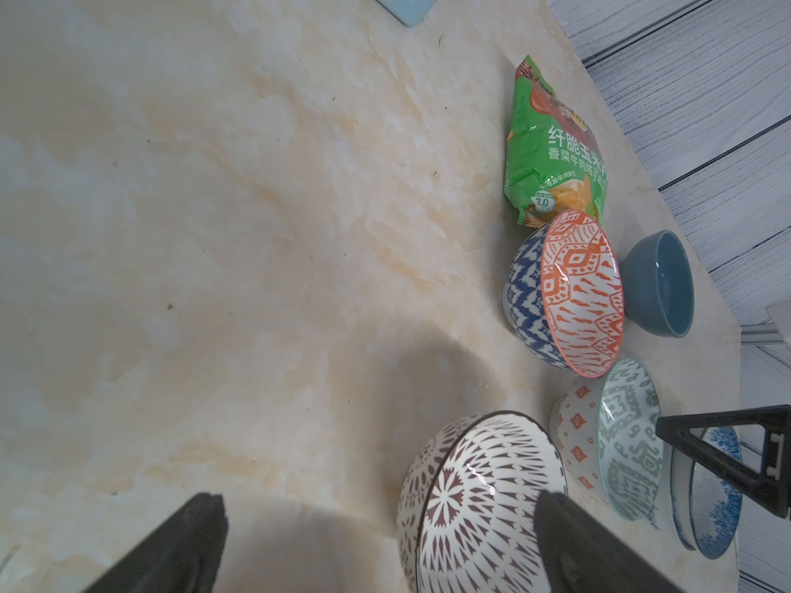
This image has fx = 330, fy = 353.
Along where the gripper points, the separation between its tips and the slate-blue bowl at 655,266 is 27 centimeters.
The side offset from the fingertips to the slate-blue bowl at 655,266 works out to 30 centimeters to the right.
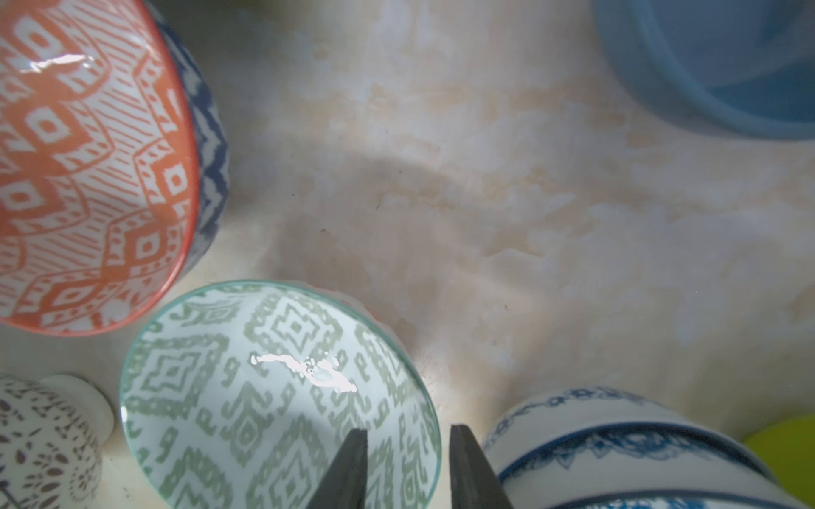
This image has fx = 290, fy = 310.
Along where the gripper points, the separation between its tips and the orange-geometric bowl at 100,183 is 6 centimeters.
The side offset from the fingertips to the grey-green geometric bowl at 261,366 works out to 6 centimeters to the left.
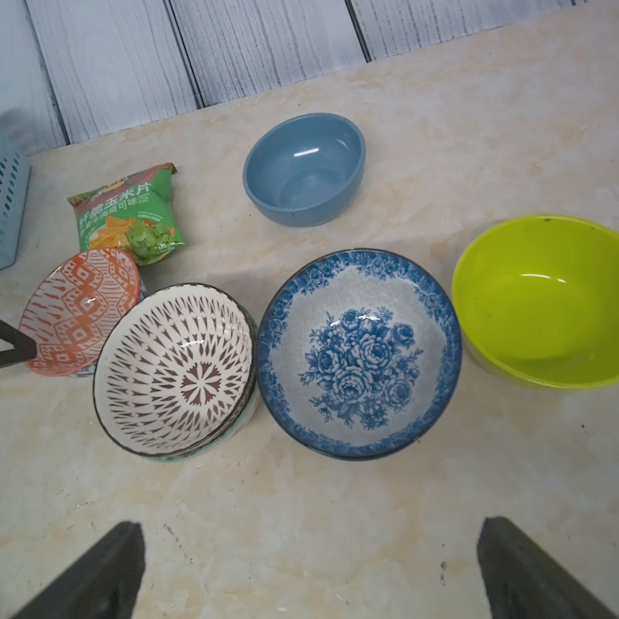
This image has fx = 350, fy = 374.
Along where the gripper points, the separation between its tips and the orange-geometric bowl at 85,295 is 23 centimeters.
The side offset from the fingertips to the lime-green bowl at 559,293 works out to 18 centimeters to the right.
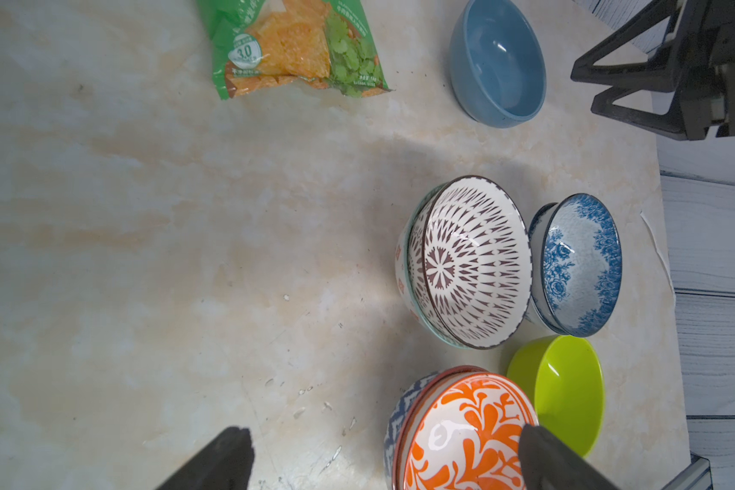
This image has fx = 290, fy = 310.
Along where the gripper points, the separation between its tips and the blue-floral bowl at 572,230 is 21 centimeters.
The side offset from the fingertips to the blue-floral bowl at 572,230 works out to 20 centimeters to the right.
